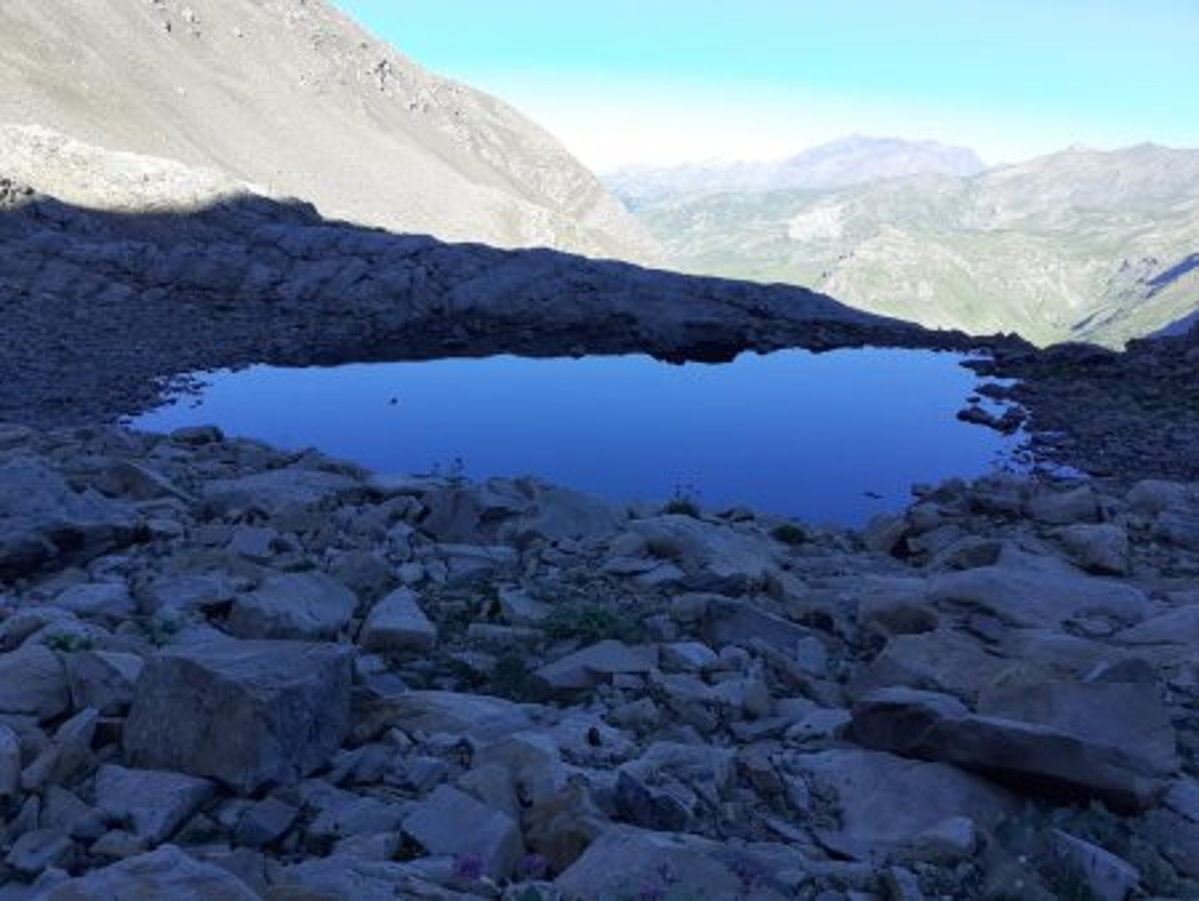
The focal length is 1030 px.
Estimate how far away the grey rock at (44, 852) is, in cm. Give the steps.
Opposite edges: (5, 863), (73, 839)
Physical span ≈ 40.8 cm
Span in pixels = √((73 - 5)² + (863 - 839)²) = 72 px
Depth = focal length × physical span / span in pixels = 1030 × 40.8 / 72 = 583.7 cm
